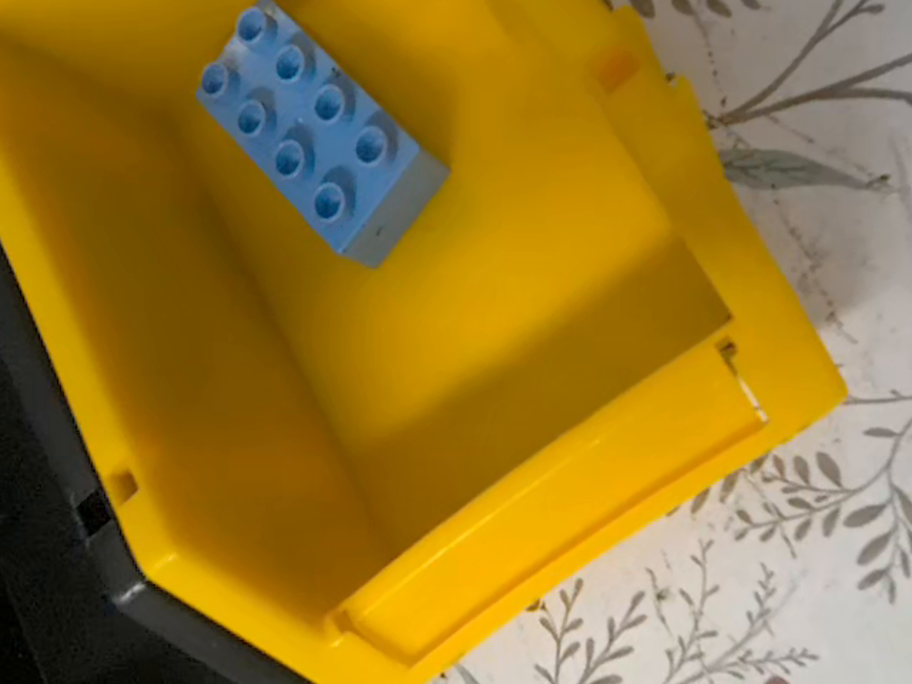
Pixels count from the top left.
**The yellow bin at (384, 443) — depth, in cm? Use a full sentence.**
The yellow bin at (384, 443) sits 24.5cm from the camera.

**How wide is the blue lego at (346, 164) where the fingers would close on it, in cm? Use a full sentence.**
The real width of the blue lego at (346, 164) is roughly 3.1cm.

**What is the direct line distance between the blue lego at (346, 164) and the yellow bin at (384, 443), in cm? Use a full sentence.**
The real-world distance between the blue lego at (346, 164) and the yellow bin at (384, 443) is approximately 6.6cm.

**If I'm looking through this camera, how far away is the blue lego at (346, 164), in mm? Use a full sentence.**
The camera is separated from the blue lego at (346, 164) by 233mm.

